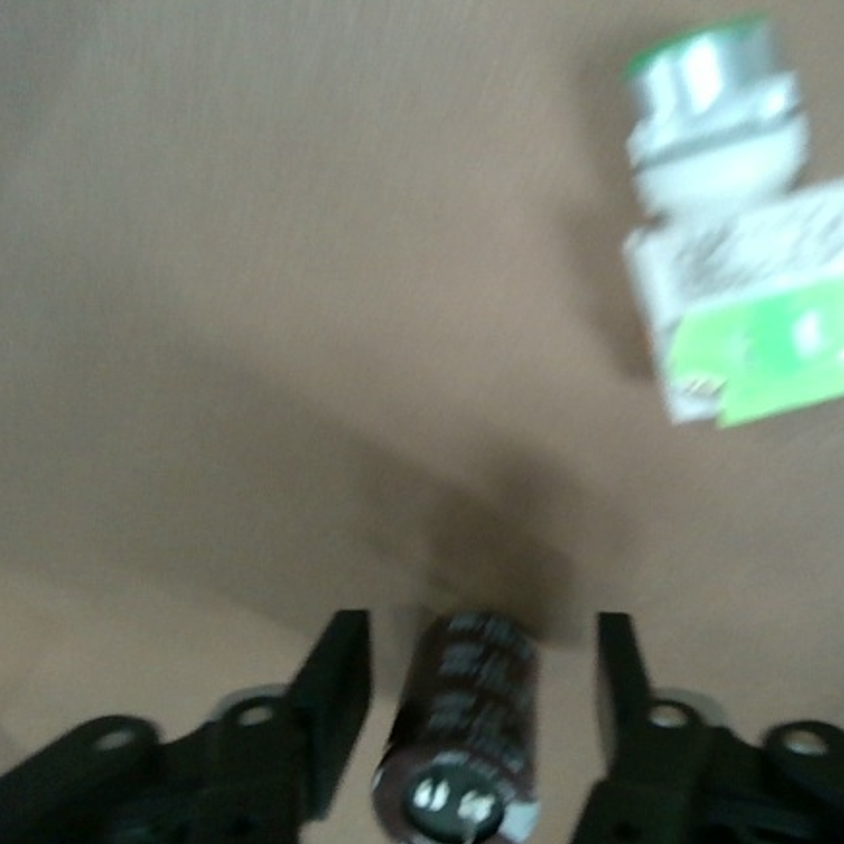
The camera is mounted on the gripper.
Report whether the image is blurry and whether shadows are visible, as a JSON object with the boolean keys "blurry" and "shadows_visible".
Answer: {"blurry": true, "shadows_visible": true}
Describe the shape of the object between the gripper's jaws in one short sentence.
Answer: It is a cylinder with a round, flat end.
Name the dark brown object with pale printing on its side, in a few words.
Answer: An electrolytic capacitor
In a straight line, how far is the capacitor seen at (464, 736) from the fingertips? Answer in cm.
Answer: 3.1 centimeters.
